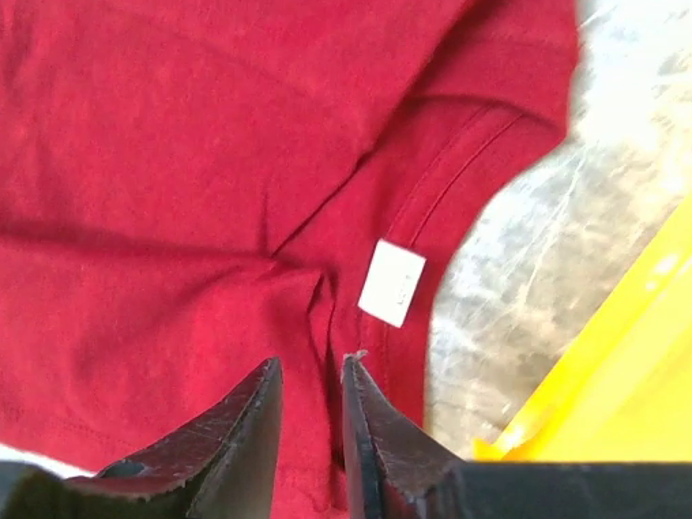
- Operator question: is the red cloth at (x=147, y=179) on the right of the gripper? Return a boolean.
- False
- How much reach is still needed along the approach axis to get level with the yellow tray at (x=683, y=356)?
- ~28 millimetres.
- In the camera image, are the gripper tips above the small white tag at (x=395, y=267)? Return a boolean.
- False.
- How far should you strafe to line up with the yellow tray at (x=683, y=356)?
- 133 millimetres to the right.
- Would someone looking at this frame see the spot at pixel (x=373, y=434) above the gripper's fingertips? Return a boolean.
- False.
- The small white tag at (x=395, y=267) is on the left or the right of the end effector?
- Right.
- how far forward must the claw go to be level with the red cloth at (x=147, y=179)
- ~89 millimetres.
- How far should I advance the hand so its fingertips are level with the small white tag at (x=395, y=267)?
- ~54 millimetres.
